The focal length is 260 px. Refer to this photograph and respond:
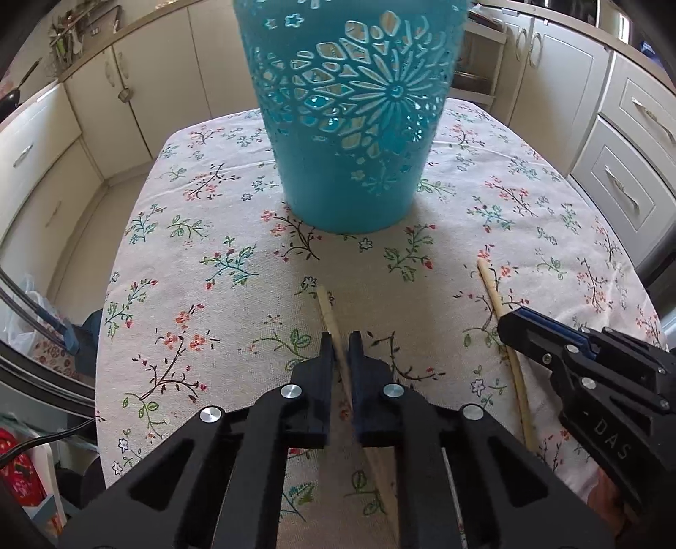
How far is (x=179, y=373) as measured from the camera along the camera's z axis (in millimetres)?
116

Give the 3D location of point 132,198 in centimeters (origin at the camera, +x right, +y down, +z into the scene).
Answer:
(-94.7, -35.1, 89.4)

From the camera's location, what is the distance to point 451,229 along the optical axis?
0.568 feet

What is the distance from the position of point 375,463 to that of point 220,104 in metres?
1.182

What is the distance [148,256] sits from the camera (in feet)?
0.530

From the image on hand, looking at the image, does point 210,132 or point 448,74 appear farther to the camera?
point 210,132

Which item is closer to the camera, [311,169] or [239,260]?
[311,169]

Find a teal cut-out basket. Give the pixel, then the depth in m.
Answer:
(347, 169), 0.124 m

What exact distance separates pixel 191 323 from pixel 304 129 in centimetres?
12.2

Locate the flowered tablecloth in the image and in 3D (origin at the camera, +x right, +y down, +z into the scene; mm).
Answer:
[190,270], at (-97, -2, 154)

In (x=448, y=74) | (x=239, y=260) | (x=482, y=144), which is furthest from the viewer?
(x=482, y=144)

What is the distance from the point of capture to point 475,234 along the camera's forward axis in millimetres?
171

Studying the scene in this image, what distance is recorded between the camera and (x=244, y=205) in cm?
18.9

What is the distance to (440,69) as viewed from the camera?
8.2 centimetres

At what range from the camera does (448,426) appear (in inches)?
2.58

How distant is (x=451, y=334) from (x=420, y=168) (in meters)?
0.100

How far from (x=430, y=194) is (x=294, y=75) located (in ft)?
0.482

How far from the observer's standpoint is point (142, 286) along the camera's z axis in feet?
0.482

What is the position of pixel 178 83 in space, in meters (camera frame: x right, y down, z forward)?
(-0.636, -0.767, 0.683)
